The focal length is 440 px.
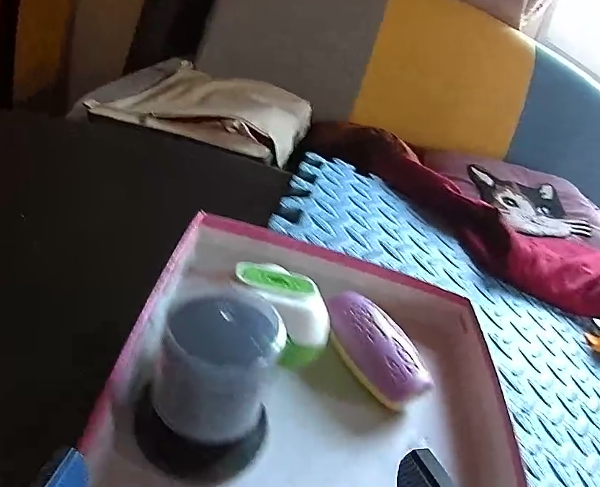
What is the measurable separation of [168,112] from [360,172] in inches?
10.85

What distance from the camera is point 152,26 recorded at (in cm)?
97.9

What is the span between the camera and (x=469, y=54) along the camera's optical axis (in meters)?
0.918

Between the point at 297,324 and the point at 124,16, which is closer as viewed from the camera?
the point at 297,324

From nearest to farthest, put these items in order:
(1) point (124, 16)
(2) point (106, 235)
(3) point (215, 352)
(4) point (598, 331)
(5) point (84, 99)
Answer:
(3) point (215, 352) → (2) point (106, 235) → (4) point (598, 331) → (5) point (84, 99) → (1) point (124, 16)

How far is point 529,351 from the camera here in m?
0.323

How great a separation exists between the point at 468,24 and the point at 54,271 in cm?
101.5

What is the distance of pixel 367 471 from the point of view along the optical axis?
0.593 feet

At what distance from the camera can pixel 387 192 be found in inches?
19.40

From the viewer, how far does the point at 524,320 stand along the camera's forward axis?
361mm

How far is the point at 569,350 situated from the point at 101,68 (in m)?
1.388

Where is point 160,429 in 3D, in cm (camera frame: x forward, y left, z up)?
(14.8, 5.2, -6.9)

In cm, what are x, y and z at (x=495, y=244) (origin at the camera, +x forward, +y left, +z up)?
(41.7, -19.8, 0.6)

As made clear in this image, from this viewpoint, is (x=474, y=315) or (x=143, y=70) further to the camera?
(x=143, y=70)

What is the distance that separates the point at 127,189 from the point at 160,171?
0.159 ft

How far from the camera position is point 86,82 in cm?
123.8

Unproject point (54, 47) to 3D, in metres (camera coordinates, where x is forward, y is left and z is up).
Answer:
(1.079, 0.686, 0.620)

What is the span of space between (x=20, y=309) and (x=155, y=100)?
503 mm

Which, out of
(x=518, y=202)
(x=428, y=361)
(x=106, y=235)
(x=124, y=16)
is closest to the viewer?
(x=428, y=361)

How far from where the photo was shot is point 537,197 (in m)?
0.826

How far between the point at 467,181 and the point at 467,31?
386mm

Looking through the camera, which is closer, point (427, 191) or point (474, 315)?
point (474, 315)

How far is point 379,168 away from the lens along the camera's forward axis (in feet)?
1.826
